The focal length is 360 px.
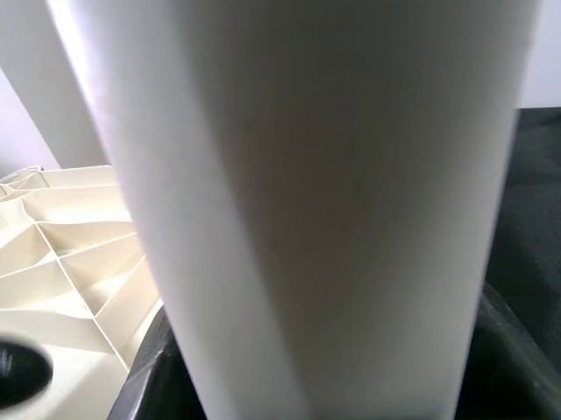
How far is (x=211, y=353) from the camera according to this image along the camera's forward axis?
5.8cm

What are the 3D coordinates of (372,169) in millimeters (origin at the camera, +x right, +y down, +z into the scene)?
(11, -4, 44)

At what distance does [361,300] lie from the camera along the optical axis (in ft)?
0.170

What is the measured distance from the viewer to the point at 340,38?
3.9 centimetres

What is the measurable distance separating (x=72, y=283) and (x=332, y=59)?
0.879 feet

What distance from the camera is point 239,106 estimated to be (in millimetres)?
42

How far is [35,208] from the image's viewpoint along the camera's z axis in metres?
0.403

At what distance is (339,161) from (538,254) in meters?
0.278

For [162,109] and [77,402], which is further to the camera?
[77,402]

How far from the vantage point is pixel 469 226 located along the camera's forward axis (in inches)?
2.02

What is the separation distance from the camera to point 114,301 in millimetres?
233

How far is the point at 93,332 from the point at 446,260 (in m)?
0.222

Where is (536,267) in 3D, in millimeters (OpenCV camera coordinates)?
(173, 42, 240)

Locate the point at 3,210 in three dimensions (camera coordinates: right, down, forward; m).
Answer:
(-0.322, 0.006, 0.412)

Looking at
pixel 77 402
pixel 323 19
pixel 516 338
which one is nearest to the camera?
pixel 323 19

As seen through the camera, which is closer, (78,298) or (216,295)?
(216,295)

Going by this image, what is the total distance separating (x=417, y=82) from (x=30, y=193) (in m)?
0.494

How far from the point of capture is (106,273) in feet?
0.841

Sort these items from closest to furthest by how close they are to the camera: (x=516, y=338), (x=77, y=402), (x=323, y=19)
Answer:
(x=323, y=19)
(x=516, y=338)
(x=77, y=402)

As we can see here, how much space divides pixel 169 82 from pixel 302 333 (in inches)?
1.57

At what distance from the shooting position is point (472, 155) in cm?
4.6

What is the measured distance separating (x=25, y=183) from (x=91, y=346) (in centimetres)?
34.6

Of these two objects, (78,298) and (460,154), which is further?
(78,298)
